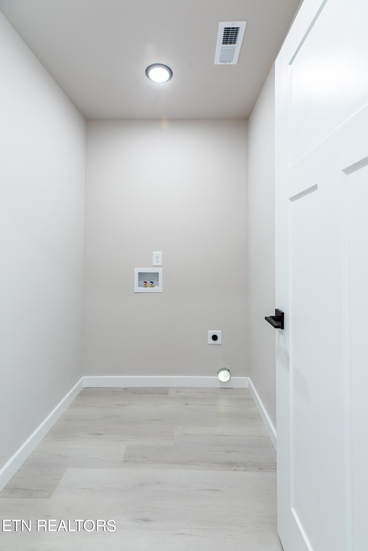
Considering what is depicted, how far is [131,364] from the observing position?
2855 millimetres

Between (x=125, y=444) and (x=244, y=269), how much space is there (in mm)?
1694

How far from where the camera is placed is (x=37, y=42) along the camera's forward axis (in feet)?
5.94

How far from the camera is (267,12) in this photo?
5.19 ft

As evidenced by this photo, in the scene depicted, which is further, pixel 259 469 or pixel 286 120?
pixel 259 469

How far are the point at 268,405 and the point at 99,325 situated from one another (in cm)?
159

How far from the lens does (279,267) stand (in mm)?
1260

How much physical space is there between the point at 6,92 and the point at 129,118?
132cm

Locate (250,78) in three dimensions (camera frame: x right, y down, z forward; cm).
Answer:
(47, -138, 217)

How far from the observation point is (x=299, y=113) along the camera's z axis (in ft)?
3.52

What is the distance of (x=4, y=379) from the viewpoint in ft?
5.32

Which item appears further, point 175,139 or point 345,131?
point 175,139

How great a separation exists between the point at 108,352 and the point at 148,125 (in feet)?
6.87

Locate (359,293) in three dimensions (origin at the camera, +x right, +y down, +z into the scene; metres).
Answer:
(0.41, 0.04, 0.73)

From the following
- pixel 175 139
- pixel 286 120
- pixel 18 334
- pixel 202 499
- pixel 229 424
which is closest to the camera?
pixel 286 120

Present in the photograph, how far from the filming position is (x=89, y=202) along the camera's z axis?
2838 mm

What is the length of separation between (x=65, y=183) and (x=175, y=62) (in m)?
1.14

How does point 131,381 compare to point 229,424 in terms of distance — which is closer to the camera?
point 229,424

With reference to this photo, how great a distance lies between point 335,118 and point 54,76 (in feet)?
6.88

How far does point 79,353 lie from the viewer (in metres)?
2.78

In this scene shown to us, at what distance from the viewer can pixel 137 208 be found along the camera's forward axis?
2.83 m

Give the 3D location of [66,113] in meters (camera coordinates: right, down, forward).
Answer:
(-0.90, -1.25, 2.39)

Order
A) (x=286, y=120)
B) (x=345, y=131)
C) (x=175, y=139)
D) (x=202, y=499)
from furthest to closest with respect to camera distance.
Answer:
(x=175, y=139), (x=202, y=499), (x=286, y=120), (x=345, y=131)
